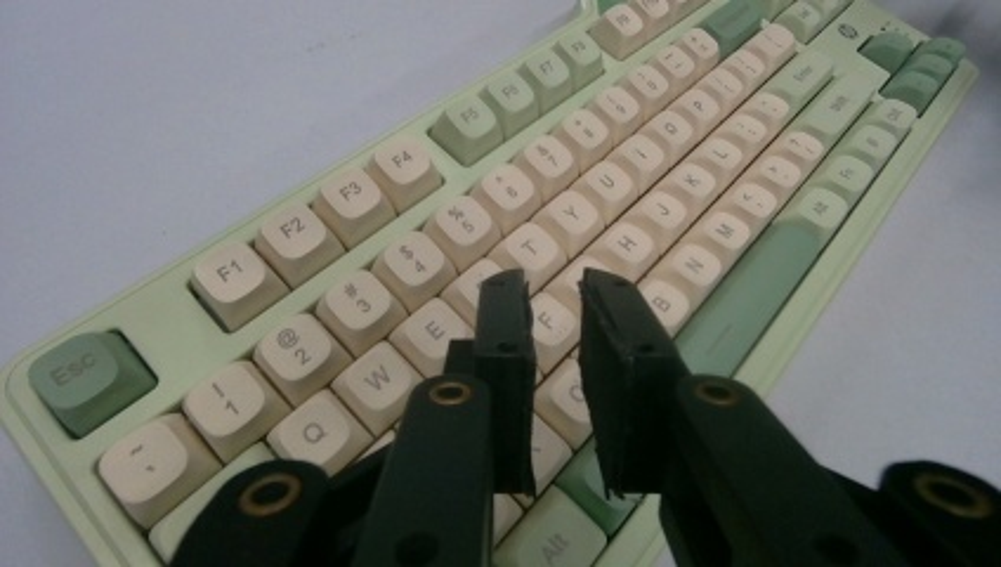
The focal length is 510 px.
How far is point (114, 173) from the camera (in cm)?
18.8
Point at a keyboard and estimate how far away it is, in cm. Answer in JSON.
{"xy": [685, 150], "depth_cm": 18.5}
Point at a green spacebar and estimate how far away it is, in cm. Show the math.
Position in the image: (718, 336)
Endpoints: (724, 279), (773, 316)
Span in the image = √((773 - 724)² + (316 - 279)²) = 61 px
Real span ≈ 1.8 cm
Depth = focal length × real span / span in the image = 510 × 1.8 / 61 = 15.0 cm
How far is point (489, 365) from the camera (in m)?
0.077
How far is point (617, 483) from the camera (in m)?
0.079
